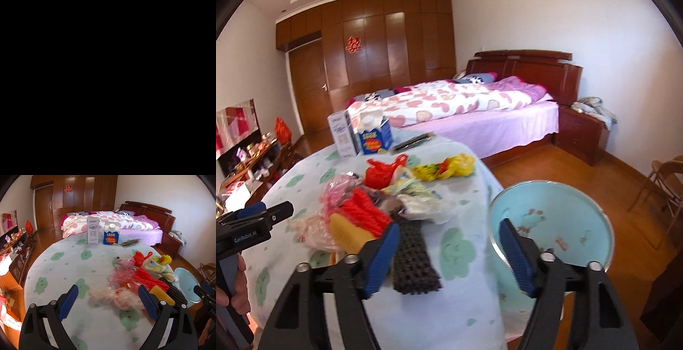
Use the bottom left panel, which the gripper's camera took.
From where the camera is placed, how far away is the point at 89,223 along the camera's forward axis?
326 mm

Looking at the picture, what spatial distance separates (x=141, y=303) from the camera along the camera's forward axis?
14.1cm

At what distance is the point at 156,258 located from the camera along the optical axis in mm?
285

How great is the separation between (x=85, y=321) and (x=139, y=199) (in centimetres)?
318.6

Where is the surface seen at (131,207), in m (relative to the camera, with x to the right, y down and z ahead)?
(0.791, -1.886, 2.277)

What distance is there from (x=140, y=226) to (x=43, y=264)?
141.6cm

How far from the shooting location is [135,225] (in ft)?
3.91

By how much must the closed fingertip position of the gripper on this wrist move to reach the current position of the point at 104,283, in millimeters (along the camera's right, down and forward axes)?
(-10, 20, 93)

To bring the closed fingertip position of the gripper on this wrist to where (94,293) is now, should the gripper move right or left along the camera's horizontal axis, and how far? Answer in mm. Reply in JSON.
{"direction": "left", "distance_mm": 31}

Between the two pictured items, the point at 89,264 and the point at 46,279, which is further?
the point at 89,264

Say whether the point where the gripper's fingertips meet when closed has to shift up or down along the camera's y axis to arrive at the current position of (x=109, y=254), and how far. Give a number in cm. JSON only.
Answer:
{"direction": "up", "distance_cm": 7.0}

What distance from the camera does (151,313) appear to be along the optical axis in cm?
6.4

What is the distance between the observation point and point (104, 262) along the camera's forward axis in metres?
0.29

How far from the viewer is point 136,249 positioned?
37.6 centimetres

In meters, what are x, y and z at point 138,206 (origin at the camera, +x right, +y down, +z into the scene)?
(0.972, -1.848, 2.077)

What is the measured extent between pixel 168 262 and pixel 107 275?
246 millimetres

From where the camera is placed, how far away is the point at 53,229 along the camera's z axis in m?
2.55

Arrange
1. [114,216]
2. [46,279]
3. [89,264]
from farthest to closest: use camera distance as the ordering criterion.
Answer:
[114,216] > [89,264] > [46,279]

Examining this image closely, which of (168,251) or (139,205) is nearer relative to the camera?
(168,251)

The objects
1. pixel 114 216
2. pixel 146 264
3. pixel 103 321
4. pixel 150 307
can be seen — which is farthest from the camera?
pixel 114 216

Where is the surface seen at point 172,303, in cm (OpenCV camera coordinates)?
(14.7, 9.2, 13.1)

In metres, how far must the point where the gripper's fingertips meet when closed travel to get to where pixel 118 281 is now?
0.08

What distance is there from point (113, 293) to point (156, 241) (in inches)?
74.82

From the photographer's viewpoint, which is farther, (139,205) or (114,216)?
(139,205)

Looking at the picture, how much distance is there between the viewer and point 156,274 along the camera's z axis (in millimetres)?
225

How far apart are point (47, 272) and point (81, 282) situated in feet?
0.43

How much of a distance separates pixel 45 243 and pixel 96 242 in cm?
210.7
